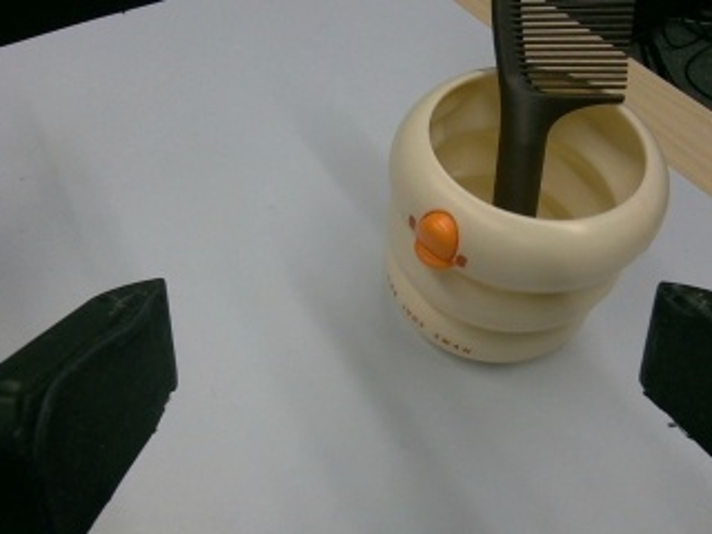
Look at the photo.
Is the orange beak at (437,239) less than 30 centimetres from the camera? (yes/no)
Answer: yes
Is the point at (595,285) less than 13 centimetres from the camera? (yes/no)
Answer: no
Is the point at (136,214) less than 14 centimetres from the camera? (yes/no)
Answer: no
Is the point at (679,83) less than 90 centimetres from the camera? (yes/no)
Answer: no
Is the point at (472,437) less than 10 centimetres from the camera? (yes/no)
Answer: no
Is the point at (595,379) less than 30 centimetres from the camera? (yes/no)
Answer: yes
